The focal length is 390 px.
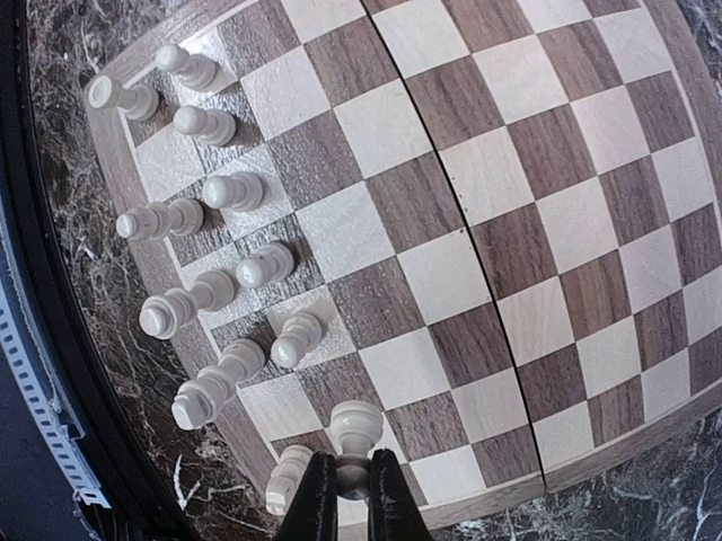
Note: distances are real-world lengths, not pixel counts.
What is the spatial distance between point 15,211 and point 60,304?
0.264ft

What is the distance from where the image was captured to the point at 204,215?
0.155m

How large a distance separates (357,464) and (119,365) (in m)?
0.195

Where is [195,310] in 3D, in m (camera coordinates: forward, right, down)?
(0.131, -0.055, 0.014)

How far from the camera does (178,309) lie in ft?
0.397

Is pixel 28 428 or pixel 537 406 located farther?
pixel 28 428

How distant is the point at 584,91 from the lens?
0.122 meters

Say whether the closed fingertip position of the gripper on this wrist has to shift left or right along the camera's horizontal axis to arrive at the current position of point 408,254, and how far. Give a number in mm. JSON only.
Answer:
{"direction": "right", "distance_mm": 22}

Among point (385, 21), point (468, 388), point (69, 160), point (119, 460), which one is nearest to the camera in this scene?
point (385, 21)

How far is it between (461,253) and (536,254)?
30 millimetres

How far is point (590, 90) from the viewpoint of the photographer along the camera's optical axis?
0.121m

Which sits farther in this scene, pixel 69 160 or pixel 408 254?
pixel 69 160

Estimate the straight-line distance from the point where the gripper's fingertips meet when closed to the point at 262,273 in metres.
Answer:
0.069

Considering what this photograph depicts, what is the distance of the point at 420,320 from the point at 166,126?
0.137 m

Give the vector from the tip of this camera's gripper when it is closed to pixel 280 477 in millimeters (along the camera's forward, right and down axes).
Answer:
(53, -30, 35)

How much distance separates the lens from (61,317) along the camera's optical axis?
0.695 ft

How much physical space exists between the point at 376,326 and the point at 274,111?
9.5 cm

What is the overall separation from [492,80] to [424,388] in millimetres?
126

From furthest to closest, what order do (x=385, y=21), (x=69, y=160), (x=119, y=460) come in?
(x=119, y=460), (x=69, y=160), (x=385, y=21)

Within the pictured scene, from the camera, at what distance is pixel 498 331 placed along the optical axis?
14.5 cm

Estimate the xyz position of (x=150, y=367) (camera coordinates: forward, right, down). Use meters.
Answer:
(0.205, -0.119, 0.058)

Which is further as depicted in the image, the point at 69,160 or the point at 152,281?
the point at 69,160

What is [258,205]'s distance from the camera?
150 millimetres

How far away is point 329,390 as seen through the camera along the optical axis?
0.161 metres

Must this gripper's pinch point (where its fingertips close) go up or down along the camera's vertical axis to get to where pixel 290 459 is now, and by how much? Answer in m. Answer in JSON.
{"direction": "down", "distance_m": 0.033}

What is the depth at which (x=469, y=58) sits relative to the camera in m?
0.127

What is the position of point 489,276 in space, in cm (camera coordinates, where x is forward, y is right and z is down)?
(14.2, 5.3, 0.2)
